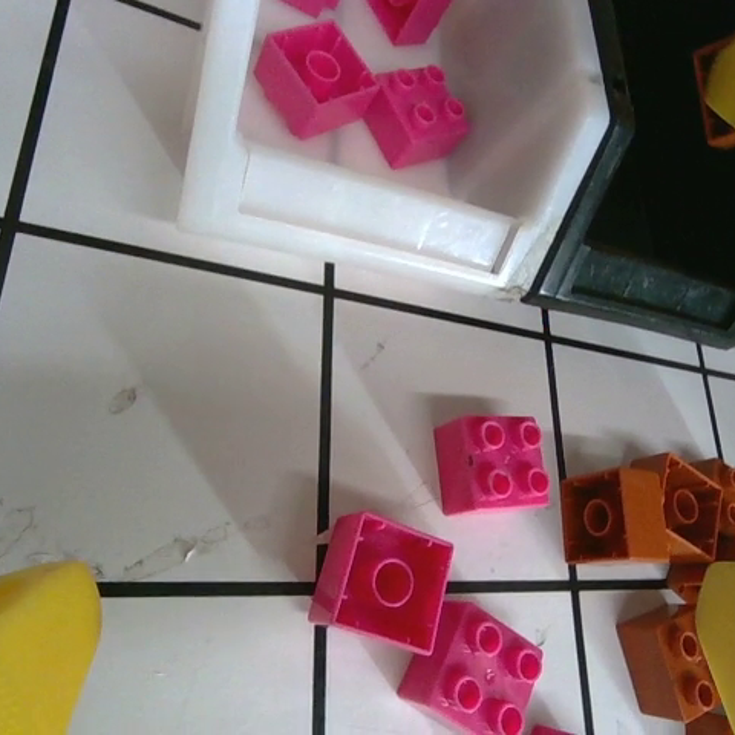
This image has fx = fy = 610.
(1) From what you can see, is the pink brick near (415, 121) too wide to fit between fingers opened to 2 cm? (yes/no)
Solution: Yes.
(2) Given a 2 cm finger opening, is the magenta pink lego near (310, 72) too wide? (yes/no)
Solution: Yes.
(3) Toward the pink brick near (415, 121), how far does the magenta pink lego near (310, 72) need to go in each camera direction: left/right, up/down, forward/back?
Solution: Right 3.8 cm / down 1.1 cm / forward 1.6 cm.
